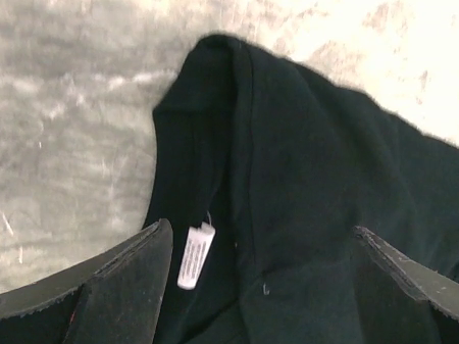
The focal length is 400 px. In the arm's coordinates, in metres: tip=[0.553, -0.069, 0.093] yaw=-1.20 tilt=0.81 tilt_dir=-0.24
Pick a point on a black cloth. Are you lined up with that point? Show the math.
Black cloth: at (275, 153)
Going straight down, the gripper lands at: (201, 195)
Error right in the image ≈ 0.043 m
Error up in the image ≈ 0.018 m
Image right, in the arm's axes = (cos(yaw), sin(yaw)) = (cos(-1.20), sin(-1.20)) = (0.362, -0.932)
Image up, in the arm's axes = (-sin(yaw), cos(yaw)) = (0.932, 0.362)
Move = error right · image right + error up · image up = 0.043 · (0.362, -0.932) + 0.018 · (0.932, 0.362) = (0.032, -0.034) m
Target = tip + move = (0.553, -0.069) + (0.032, -0.034) = (0.585, -0.103) m
Length of the move = √(0.032² + (-0.034)²) = 0.047 m
Lined up (within 0.02 m)? 0.047 ≥ 0.02, so no
